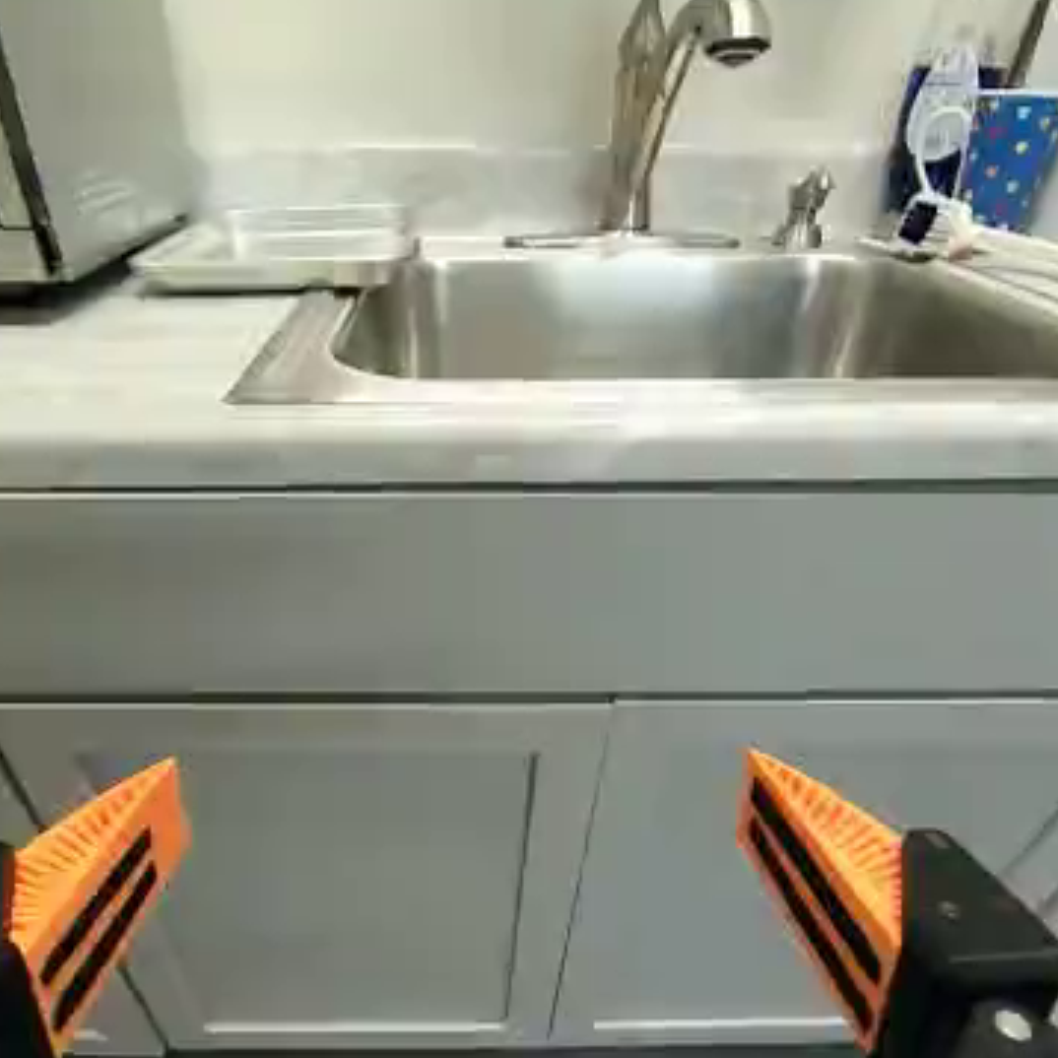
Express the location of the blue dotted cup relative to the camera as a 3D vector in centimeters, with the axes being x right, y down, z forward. [53.3, -44.7, 66.0]
